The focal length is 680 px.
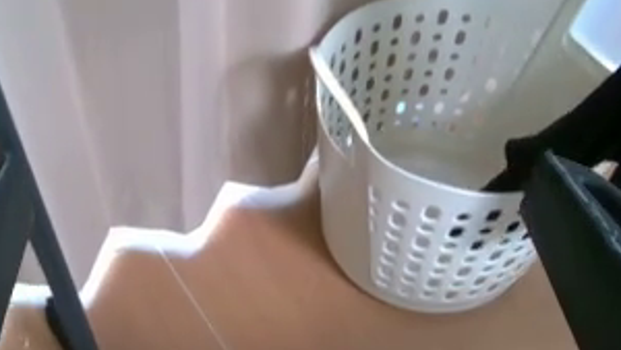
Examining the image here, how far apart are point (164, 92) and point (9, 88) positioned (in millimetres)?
199

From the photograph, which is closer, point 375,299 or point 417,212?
point 417,212

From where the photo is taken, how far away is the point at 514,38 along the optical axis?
1.04m

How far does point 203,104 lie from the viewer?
0.89 metres

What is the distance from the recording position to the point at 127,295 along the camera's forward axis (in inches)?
39.28

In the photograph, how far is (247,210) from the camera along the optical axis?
1.12 m

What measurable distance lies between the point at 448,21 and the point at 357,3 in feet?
0.52

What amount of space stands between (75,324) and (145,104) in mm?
295

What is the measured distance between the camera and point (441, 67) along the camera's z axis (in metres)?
1.10

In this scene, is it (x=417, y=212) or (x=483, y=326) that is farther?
(x=483, y=326)

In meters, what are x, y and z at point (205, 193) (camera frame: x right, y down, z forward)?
(-0.163, 0.028, 1.035)

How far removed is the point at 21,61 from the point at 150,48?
0.482ft

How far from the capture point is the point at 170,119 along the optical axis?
0.85 m

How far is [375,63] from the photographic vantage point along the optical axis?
1.05 meters

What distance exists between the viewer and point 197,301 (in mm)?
1001

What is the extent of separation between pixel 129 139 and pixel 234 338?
0.32m

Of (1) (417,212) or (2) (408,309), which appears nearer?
(1) (417,212)

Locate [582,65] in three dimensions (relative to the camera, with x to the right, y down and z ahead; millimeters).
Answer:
(364, -148, 977)

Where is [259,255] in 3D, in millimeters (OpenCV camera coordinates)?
(-82, 126, 1064)

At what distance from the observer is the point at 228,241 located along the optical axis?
1.08 meters

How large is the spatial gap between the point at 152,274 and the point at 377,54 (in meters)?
0.47
